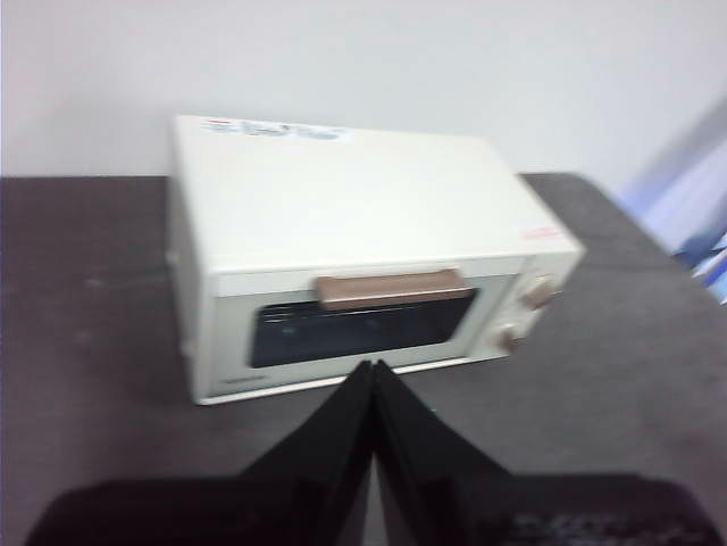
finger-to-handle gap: 28.7 centimeters
